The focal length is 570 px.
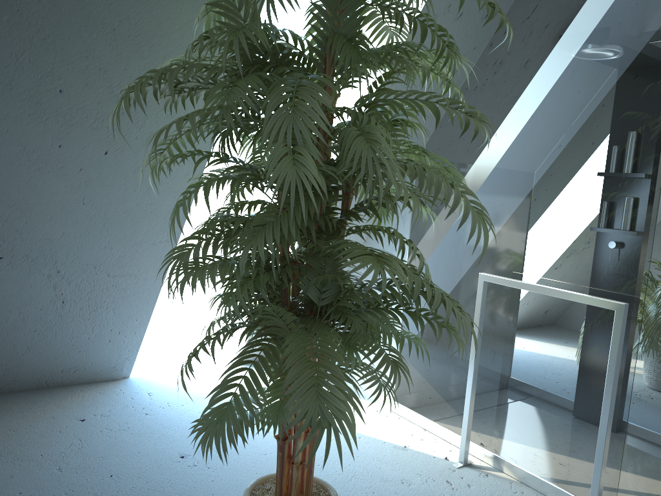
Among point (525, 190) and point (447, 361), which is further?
point (447, 361)

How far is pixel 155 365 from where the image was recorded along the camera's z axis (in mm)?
3454

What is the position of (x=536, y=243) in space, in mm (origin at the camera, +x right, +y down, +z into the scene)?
(856, -20, 2375)

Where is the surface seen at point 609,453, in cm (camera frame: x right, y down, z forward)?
(103, 76, 212)

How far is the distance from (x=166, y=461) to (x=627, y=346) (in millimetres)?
1845

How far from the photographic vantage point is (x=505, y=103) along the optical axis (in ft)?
8.21

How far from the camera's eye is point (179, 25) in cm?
193

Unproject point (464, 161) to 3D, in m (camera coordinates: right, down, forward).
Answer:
(0.63, -0.41, 2.69)

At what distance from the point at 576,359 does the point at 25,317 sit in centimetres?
237

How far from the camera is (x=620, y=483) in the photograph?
8.19 ft

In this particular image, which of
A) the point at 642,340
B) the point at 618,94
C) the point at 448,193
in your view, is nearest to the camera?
the point at 448,193

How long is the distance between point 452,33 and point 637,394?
6.89ft

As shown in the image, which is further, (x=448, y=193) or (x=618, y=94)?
(x=618, y=94)

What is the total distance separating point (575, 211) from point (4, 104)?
6.83 ft

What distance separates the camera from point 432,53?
5.68 feet

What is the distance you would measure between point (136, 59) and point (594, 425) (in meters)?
2.13

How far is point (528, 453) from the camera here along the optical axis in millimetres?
2400

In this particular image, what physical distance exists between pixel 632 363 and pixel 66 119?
2186mm

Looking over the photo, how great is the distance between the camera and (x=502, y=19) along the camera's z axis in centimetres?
145

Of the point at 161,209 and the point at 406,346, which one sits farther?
the point at 406,346

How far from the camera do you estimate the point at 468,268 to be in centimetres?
267

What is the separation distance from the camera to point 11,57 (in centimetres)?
178

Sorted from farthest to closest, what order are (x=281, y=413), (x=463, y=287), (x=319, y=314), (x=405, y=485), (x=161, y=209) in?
(x=463, y=287), (x=161, y=209), (x=405, y=485), (x=319, y=314), (x=281, y=413)
